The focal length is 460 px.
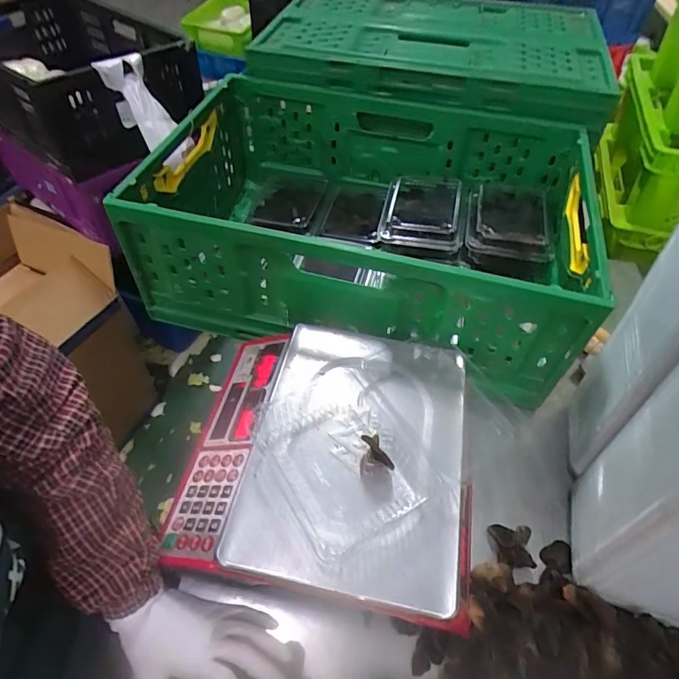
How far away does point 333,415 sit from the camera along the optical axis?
518 millimetres

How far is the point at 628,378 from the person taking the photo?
491mm

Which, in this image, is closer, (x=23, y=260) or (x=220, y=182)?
(x=220, y=182)

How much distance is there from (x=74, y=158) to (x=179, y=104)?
34.3 cm

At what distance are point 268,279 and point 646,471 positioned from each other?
1.509ft

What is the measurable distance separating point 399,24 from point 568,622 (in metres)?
0.958

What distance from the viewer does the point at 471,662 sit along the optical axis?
453mm

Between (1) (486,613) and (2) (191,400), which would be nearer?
(1) (486,613)

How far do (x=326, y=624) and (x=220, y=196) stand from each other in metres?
0.760

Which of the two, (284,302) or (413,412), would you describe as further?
(284,302)

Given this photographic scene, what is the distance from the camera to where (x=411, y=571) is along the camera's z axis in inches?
16.63

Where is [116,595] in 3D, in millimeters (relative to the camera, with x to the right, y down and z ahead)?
(-204, 235, 421)

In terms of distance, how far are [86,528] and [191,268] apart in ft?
1.136

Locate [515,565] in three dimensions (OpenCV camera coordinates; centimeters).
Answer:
(20.0, 25.6, 52.2)

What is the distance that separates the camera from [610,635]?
17.52 inches

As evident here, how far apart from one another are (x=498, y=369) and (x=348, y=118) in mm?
493

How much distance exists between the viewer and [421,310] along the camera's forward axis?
57.9 centimetres

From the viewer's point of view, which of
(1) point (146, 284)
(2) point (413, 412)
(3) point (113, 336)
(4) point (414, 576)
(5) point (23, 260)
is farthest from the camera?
(3) point (113, 336)

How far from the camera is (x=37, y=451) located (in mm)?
347

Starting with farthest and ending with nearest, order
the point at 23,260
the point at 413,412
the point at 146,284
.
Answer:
the point at 23,260 > the point at 146,284 > the point at 413,412

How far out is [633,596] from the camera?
18.08 inches

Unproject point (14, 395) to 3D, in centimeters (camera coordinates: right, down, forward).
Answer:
(-22.9, 3.9, 32.3)

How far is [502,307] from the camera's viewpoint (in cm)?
53.3
